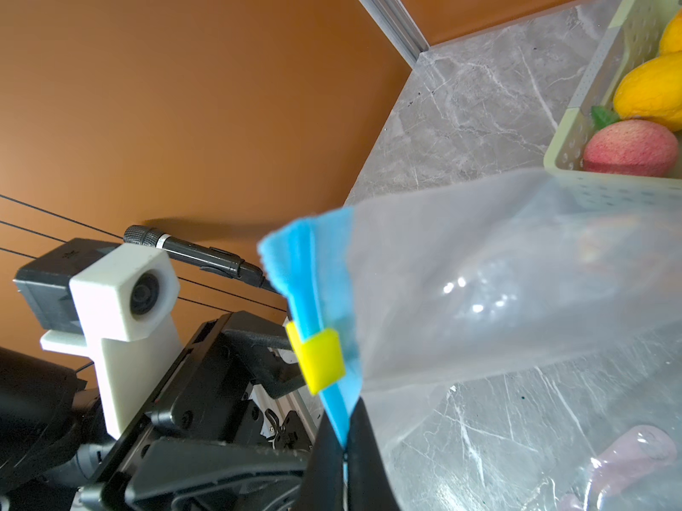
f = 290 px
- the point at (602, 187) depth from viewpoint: 9.6 inches
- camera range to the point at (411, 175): 20.3 inches
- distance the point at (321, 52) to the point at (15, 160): 20.6 inches
